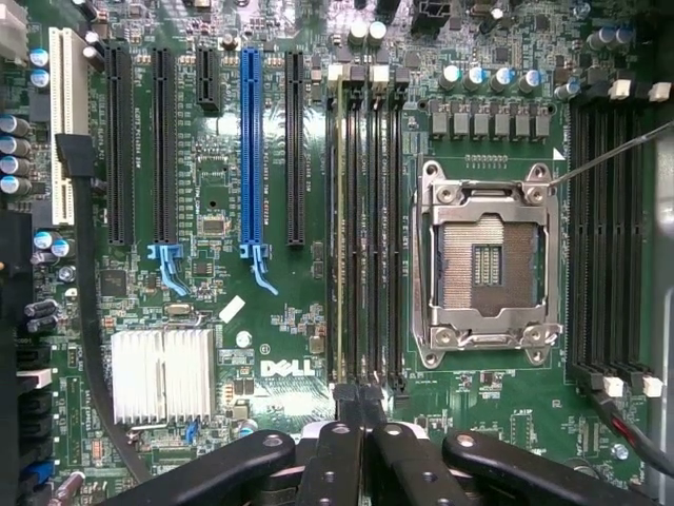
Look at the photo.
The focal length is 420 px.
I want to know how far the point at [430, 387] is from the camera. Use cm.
That's 20.9cm.
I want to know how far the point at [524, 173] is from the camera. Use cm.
That's 21.0cm.
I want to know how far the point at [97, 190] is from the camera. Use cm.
That's 18.8cm.
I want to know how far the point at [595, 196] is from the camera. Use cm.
That's 21.0cm.
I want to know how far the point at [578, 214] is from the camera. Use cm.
That's 20.9cm.
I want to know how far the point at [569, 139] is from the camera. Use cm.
That's 21.1cm.
